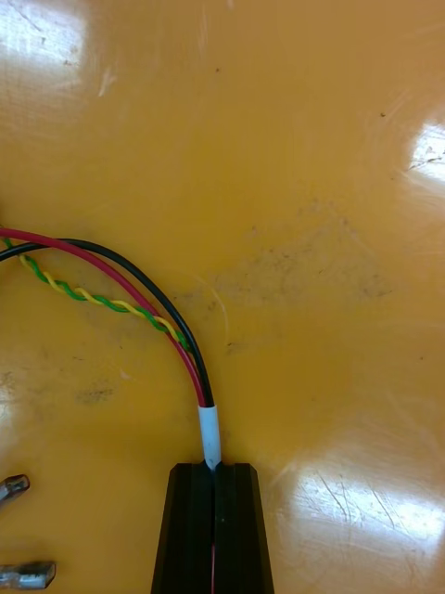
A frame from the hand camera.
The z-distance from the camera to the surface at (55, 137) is 8.0 centimeters.
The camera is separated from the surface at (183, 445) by 9.9 centimeters.
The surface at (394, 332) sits 9.1 centimeters from the camera.
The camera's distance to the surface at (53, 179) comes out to 8.2 centimeters.
